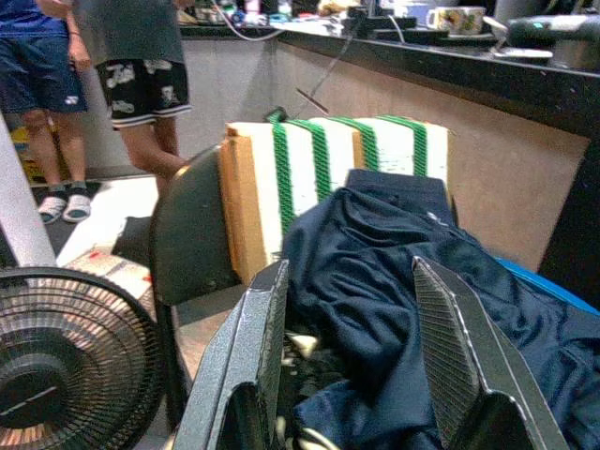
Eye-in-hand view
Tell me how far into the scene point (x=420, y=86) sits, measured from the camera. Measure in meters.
0.716 m

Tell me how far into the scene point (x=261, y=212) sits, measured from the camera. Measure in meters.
0.363 m

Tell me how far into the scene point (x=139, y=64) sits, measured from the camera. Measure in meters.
1.105 m

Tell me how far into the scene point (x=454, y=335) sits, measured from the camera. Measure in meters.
0.076 m

